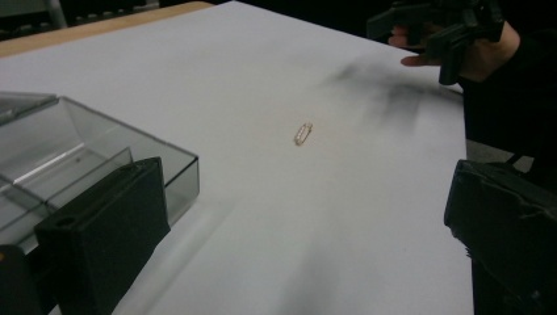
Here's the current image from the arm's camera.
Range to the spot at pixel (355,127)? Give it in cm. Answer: Around 31.8 cm
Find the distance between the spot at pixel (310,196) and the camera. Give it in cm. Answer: Around 22.7 cm
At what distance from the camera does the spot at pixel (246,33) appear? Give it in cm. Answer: Around 50.8 cm
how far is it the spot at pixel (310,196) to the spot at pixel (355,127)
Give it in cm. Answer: Around 12.7 cm
